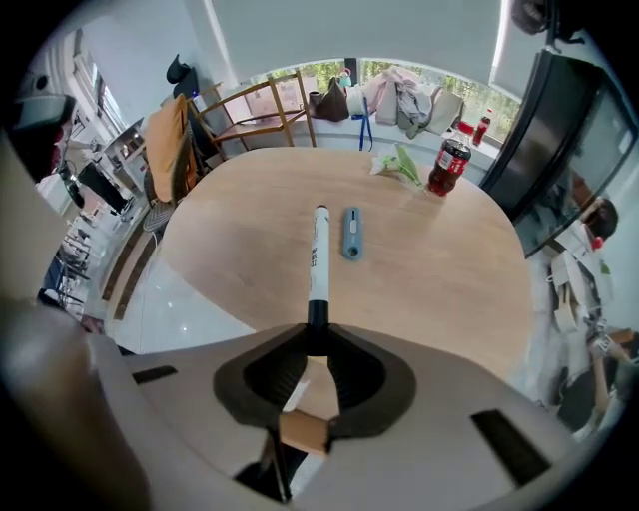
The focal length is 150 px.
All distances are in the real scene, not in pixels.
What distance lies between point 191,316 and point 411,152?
3.947 ft

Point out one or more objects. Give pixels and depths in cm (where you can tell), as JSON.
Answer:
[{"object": "white marker", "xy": [318, 254], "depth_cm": 13.0}, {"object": "red cap", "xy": [464, 128]}]

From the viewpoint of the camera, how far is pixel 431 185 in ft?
0.905

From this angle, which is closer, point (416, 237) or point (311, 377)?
point (311, 377)

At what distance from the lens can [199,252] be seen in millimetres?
289

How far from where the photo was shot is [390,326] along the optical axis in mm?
184

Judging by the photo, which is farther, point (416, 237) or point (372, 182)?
point (372, 182)

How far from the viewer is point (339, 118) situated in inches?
28.18

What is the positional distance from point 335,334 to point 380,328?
5.06 inches

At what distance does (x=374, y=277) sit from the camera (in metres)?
0.218

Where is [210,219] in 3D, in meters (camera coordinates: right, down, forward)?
(-0.285, -0.088, 0.335)

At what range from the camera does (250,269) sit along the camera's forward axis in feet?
0.822

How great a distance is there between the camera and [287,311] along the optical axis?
211 mm

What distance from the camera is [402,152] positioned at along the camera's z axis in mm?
272

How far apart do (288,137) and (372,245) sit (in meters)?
0.750

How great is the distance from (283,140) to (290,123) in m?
0.402

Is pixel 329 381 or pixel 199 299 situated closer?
pixel 329 381

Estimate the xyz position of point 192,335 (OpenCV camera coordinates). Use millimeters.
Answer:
(-233, 151, 204)
